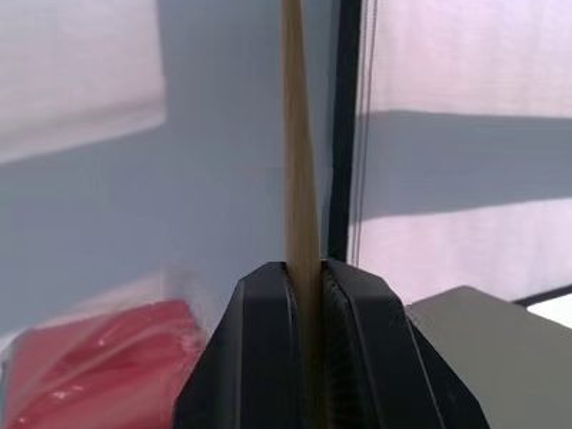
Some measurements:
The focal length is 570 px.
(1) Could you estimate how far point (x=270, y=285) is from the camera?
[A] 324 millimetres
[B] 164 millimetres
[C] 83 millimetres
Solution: [C] 83 millimetres
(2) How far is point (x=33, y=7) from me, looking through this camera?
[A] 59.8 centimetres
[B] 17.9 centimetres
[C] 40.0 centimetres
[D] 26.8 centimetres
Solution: [A] 59.8 centimetres
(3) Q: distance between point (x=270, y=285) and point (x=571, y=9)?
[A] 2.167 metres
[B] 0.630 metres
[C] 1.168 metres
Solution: [C] 1.168 metres
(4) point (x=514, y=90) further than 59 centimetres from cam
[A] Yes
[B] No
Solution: [A] Yes
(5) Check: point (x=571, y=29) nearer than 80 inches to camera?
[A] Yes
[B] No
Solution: [A] Yes
